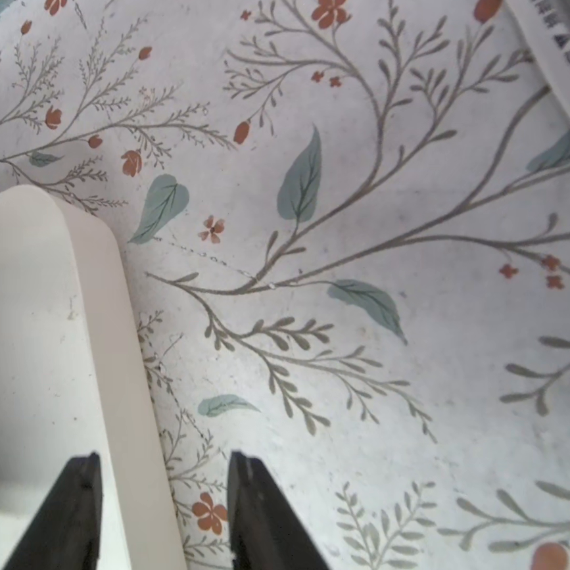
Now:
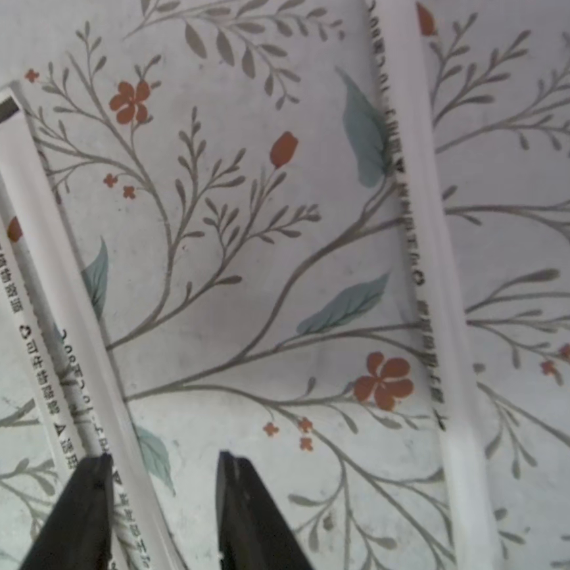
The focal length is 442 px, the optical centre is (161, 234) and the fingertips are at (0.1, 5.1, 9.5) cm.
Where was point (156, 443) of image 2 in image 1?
[383, 296]
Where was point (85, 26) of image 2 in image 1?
out of view
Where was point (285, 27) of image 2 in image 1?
out of view
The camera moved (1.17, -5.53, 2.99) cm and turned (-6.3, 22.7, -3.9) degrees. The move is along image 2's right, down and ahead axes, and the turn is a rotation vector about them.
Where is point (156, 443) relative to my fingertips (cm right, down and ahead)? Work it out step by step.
Same point in image 1: (383, 296)
Lens distortion: small
Without the rotation = (383, 296) rotated by (6.3, -22.7, 3.9) degrees = (188, 250)
Shift in y = 250 - 443 = -193 px
Pixels from centre = 250 - 234 = 16 px
Depth = (focal length × move down - pixels from centre × move ahead) / shift = (442 × (-5.53) - 16 × 2.99) / (-193) = (-2444.26 - 47.84) / (-193) = -2492.1 / (-193) = 12.9 cm
Right of the camera ≈ -0.1 cm
Down from the camera ≈ 5.7 cm
Offset = (right, down, depth) - fingertips = (-0.1, 5.7, 12.9) - (0.1, 5.1, 9.5) = (-0.2, 0.6, 3.4) cm
Between the fingers? no
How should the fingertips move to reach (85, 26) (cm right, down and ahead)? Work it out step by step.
Same point in image 1: out of view, so can't triangulate
Depth by eye ≈ 13.8 cm
Right of the camera ≈ -2.4 cm
Down from the camera ≈ -6.1 cm
Offset = (right, down, depth) - fingertips = (-2.4, -6.1, 13.8) - (0.1, 5.1, 9.5) = (-2.5, -11.2, 4.3) cm
Between the fingers? no
